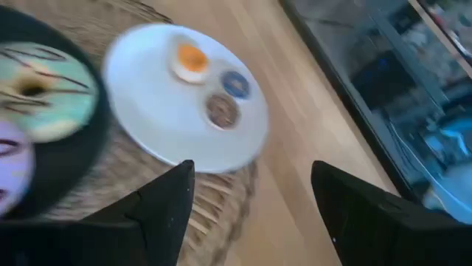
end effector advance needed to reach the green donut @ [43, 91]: 83mm.
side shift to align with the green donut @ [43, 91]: Left: 157mm.
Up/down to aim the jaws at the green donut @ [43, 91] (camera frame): Up.
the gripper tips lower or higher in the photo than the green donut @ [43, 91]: Lower.
